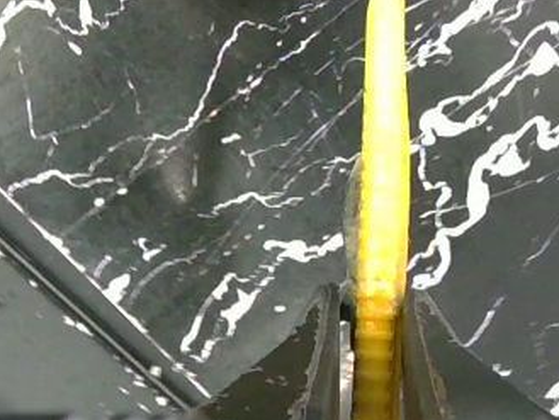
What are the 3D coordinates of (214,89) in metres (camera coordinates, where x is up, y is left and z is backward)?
(0.057, 0.030, -0.323)

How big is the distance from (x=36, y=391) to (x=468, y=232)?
225 millimetres

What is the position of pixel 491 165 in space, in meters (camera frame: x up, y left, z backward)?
(0.025, -0.117, -0.356)

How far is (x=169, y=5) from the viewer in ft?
1.039

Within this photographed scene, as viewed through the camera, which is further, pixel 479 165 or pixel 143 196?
pixel 479 165

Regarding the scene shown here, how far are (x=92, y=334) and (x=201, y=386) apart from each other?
5.7 centimetres

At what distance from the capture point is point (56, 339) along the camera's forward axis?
0.314m

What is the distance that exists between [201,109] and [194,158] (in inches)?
0.92

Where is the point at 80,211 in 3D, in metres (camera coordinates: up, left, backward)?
(-0.001, 0.088, -0.314)

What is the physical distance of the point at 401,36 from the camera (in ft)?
0.460

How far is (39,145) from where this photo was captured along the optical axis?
0.309 metres

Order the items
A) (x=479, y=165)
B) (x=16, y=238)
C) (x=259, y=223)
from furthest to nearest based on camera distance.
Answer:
(x=479, y=165) > (x=259, y=223) > (x=16, y=238)

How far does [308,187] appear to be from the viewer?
0.335m

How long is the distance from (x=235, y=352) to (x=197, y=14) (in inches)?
6.39

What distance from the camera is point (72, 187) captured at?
31.3 centimetres

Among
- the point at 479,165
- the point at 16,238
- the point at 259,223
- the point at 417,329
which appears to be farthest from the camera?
the point at 479,165

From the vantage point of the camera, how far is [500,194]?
1.177 ft

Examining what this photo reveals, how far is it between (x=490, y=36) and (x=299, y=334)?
0.941 ft

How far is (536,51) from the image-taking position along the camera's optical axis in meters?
0.358

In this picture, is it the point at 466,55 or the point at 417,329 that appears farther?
the point at 466,55

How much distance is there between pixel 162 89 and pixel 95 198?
0.190 feet

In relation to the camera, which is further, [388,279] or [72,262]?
[72,262]

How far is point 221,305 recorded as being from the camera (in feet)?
1.083
